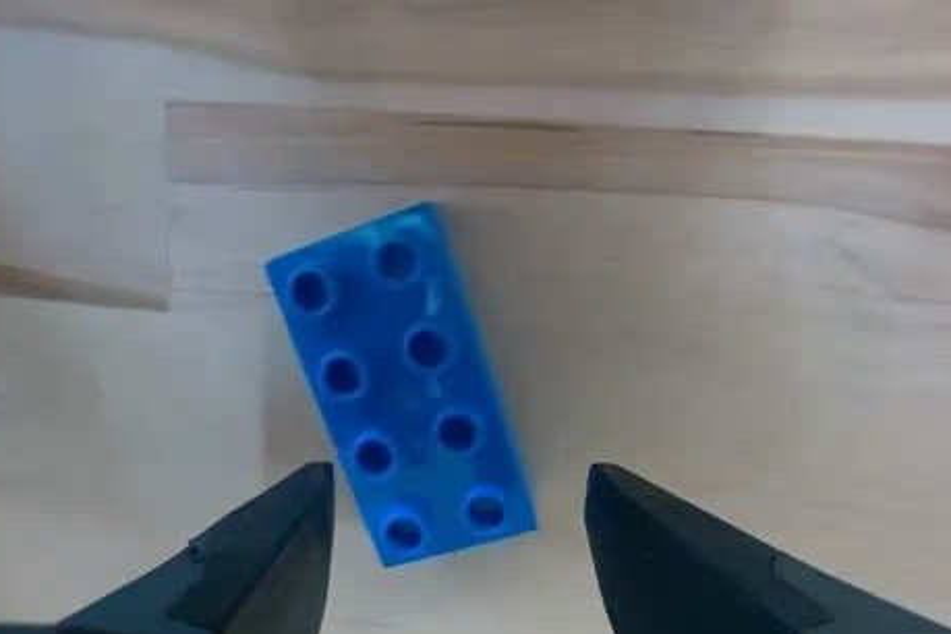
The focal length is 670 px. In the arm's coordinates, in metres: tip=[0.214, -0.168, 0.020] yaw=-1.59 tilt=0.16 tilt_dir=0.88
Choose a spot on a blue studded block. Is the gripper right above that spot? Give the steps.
Blue studded block: at (400, 384)
Spot straight below the gripper: (474, 467)
Error right in the image ≈ -0.013 m
Error up in the image ≈ 0.015 m
Image right, in the arm's axes = (cos(yaw), sin(yaw)) = (cos(-1.59), sin(-1.59)) = (-0.019, -1.000)
Image up, in the arm's axes = (-sin(yaw), cos(yaw)) = (1.000, -0.019)
Move = error right × image right + error up × image up = -0.013 × (-0.019, -1.000) + 0.015 × (1.000, -0.019) = (0.015, 0.013) m
Target = tip + move = (0.214, -0.168) + (0.015, 0.013) = (0.229, -0.155) m
Distance to move = √(0.015² + 0.013²) = 0.01985 m
Lined up (within 0.02 m)? 0.01985 < 0.02, so yes
